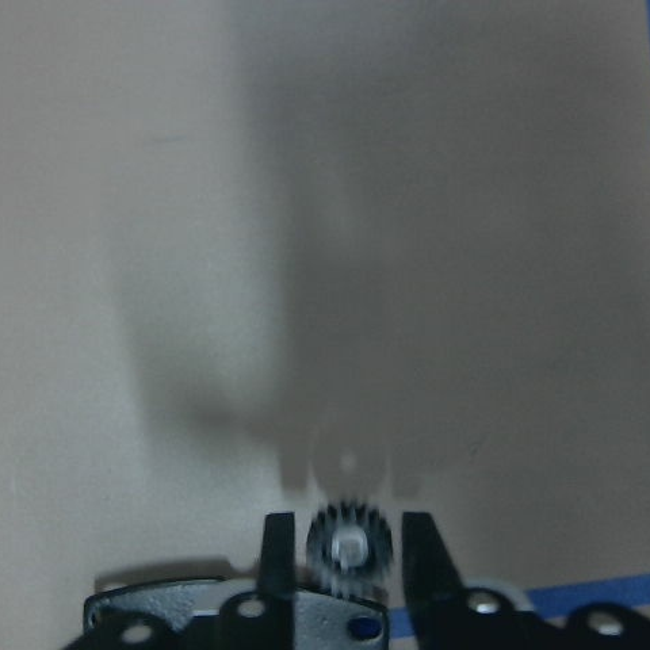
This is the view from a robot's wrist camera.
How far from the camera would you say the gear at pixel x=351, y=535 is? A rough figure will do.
Roughly 0.15m.
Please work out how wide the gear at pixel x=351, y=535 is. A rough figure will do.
Close to 0.02m.
